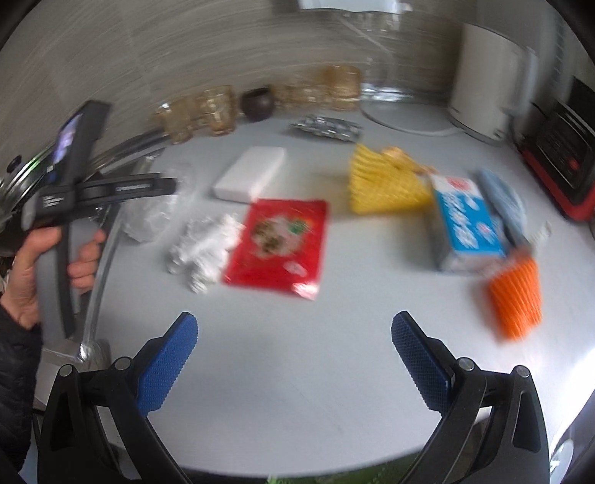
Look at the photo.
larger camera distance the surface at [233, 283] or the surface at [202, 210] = The surface at [202, 210]
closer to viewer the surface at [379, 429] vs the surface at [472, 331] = The surface at [379, 429]
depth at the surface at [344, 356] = 175 mm
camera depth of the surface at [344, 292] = 208 mm
